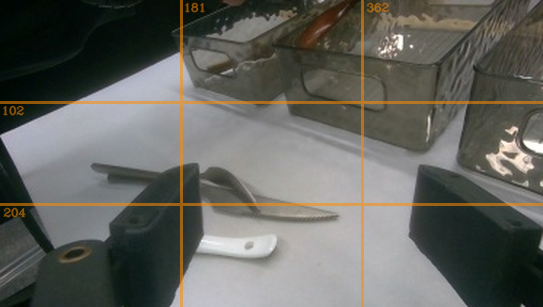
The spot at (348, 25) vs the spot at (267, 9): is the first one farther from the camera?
no
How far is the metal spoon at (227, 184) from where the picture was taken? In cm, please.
26.1 cm
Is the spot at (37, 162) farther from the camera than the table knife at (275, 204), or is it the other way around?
the spot at (37, 162)
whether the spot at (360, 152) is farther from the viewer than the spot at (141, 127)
no
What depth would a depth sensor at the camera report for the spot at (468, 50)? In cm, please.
23.8 cm
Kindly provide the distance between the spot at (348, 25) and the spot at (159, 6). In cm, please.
96.2 cm
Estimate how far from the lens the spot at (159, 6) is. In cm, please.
113.3 cm
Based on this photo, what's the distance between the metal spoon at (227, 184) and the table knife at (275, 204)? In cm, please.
4.6 cm
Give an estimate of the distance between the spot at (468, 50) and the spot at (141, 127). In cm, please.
34.8 cm
